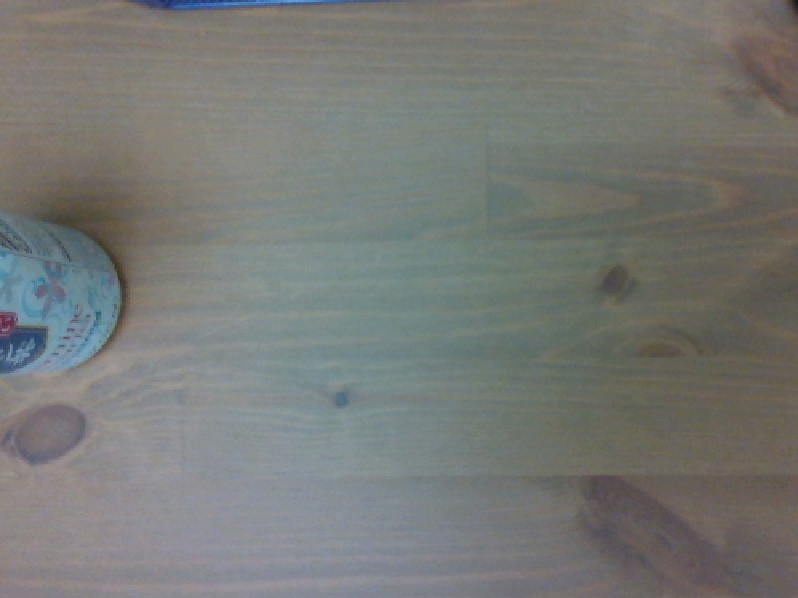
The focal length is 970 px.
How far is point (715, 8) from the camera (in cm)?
37.5
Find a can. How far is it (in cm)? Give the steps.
Pixel: (15, 315)
Edge pixels: (27, 218), (27, 373)
Size in pixels = 373 - 218 = 155 px
Real size ≈ 5.2 cm
Distance from the camera = focal length * real size / size in pixels = 970 * 5.2 / 155 = 32.5 cm
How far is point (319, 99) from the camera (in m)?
0.379
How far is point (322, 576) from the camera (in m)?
0.372
